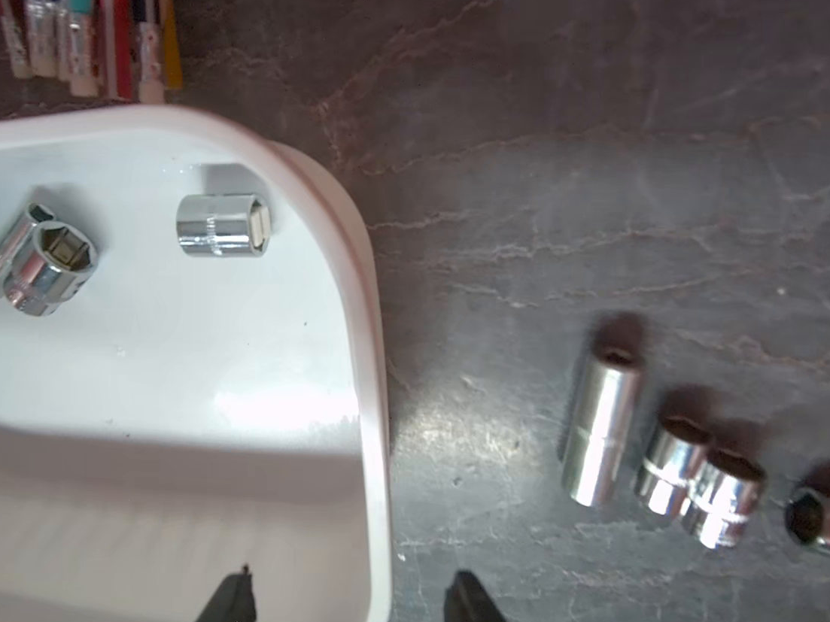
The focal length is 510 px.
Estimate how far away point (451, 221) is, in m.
0.164
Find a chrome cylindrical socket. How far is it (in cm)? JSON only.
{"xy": [675, 456], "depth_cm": 15.6}
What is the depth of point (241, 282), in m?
0.189
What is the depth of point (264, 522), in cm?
21.6
